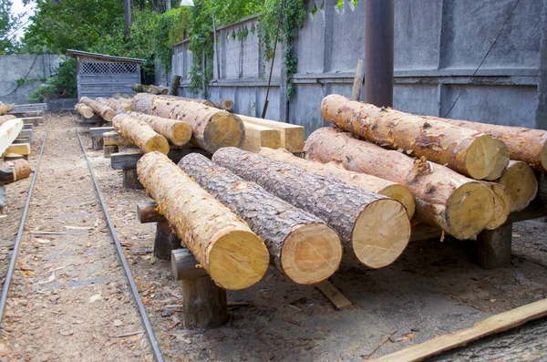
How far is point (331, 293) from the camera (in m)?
4.570
